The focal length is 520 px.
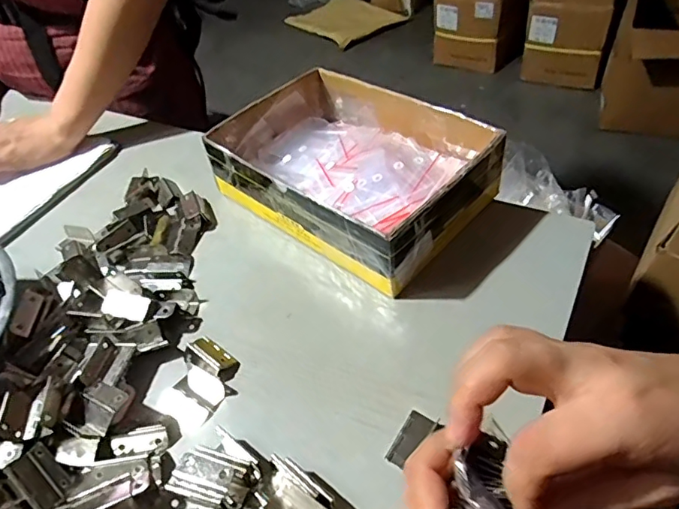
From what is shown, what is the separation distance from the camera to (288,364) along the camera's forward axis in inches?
16.32

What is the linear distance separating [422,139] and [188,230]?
0.853 ft

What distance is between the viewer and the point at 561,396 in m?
0.217

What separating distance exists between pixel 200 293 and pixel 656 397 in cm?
37.3

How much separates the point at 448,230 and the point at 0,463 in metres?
0.385

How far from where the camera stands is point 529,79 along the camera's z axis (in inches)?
79.89

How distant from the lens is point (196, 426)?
0.384 metres

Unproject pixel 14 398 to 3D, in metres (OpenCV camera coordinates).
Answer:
(-0.240, 0.106, 0.381)

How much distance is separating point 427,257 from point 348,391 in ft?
0.458

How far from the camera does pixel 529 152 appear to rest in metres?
0.896

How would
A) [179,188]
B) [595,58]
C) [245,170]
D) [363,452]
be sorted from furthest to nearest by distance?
[595,58], [179,188], [245,170], [363,452]

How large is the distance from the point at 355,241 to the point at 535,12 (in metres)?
1.897

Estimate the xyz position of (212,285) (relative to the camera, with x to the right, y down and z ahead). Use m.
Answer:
(-0.118, 0.029, 0.481)

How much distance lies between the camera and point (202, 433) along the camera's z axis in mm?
378

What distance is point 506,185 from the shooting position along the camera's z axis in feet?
2.854

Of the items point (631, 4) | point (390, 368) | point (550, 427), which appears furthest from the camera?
point (631, 4)

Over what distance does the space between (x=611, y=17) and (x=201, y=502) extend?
2006 mm

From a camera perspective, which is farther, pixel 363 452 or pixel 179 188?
pixel 179 188

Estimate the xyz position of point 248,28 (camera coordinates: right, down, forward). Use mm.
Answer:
(-402, -994, 2271)

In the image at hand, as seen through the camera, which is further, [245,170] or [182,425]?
[245,170]

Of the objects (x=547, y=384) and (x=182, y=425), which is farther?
(x=182, y=425)

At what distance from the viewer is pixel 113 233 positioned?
522 millimetres

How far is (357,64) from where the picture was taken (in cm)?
221.4
